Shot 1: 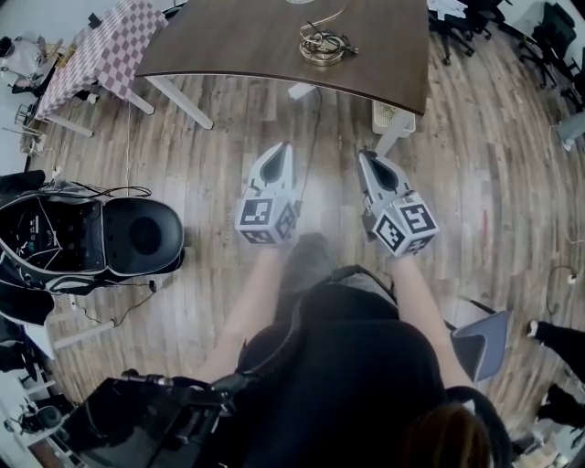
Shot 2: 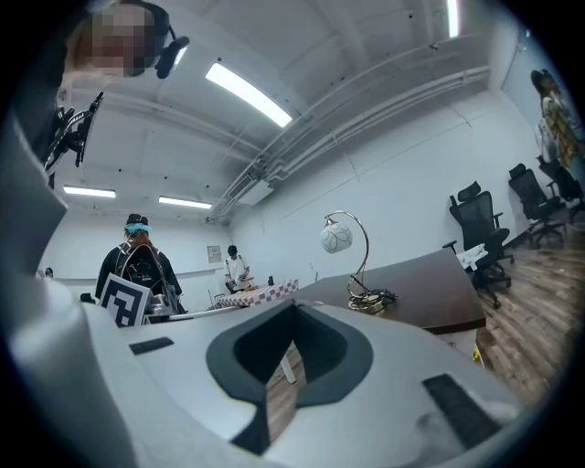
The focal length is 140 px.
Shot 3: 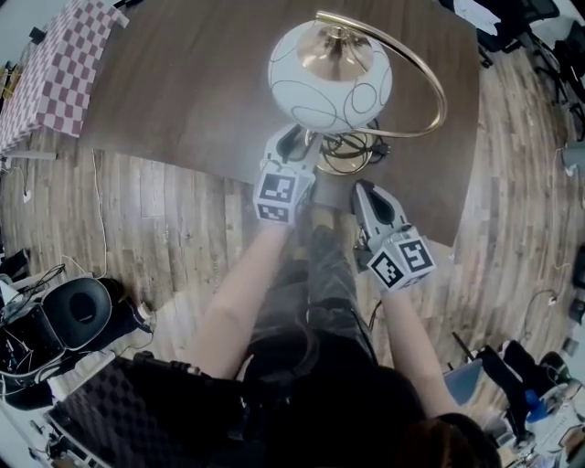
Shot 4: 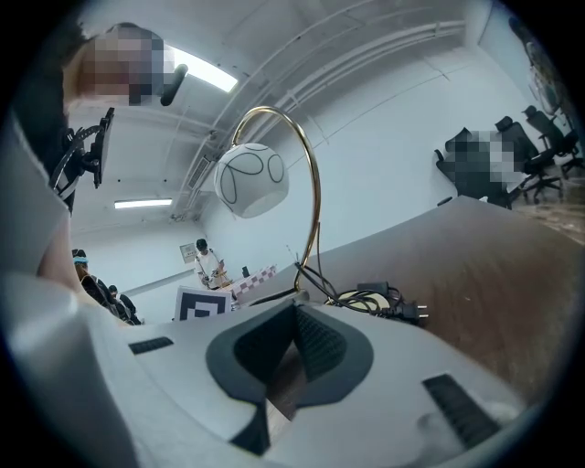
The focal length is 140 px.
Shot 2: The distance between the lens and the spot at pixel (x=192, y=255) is 3.45 meters.
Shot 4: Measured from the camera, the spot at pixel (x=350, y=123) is 1.61 meters away.
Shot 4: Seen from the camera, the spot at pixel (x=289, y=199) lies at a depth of 2.35 meters.
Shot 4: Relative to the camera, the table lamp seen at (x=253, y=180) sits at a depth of 0.17 meters.
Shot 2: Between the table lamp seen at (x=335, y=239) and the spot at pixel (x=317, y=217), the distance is 2.26 meters.
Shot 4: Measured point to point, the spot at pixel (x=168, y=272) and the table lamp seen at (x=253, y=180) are 4.29 meters apart.
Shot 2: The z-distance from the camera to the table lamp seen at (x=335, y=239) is 0.48 meters.
